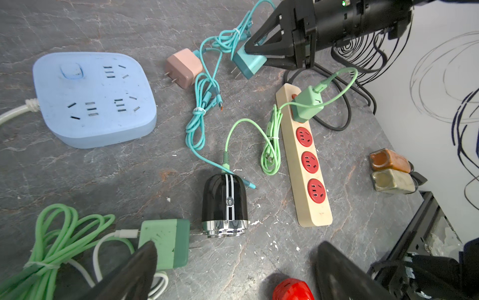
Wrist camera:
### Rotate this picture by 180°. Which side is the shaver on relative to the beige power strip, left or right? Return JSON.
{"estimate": "right"}

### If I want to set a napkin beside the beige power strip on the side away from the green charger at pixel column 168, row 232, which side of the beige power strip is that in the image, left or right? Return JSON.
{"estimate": "right"}

